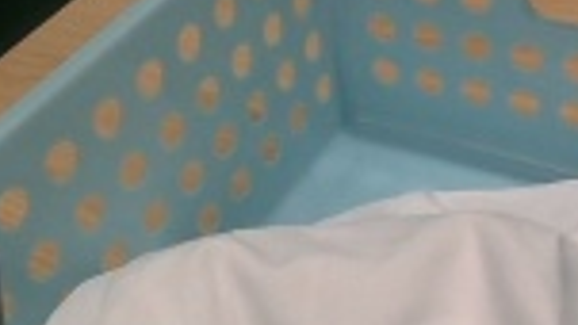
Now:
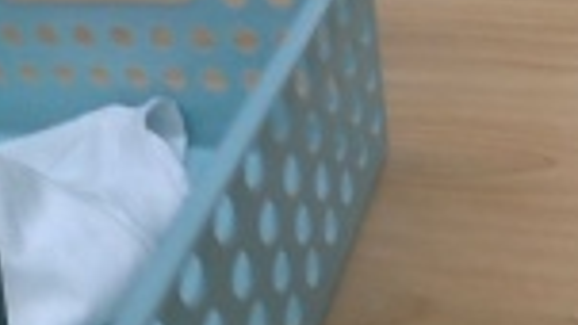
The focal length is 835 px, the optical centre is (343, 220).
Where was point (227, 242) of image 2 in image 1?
out of view
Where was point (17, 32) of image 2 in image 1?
[538, 56]
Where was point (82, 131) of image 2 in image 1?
out of view
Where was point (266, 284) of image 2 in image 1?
out of view
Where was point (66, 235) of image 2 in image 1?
out of view
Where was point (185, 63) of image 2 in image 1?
out of view
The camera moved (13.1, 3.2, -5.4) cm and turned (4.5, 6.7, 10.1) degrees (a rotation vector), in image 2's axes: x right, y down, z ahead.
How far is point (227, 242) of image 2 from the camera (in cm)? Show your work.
In image 1: out of view, so can't triangulate
Estimated depth: about 15.3 cm
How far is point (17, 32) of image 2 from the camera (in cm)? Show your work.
In image 1: (538, 56)
Lens distortion: small
Without the rotation = (538, 56) rotated by (-4.5, -6.7, -10.1) degrees = (411, 103)
Shift in x = 411 - 17 = 394 px
Pixels from centre = 411 - 343 = 68 px
Depth = (focal length * move right - pixels from centre * move ahead) / shift = (835 * 13.1 - 68 * (-5.4)) / 394 = (10938.5 - (-367.2)) / 394 = 11305.7 / 394 = 28.7 cm
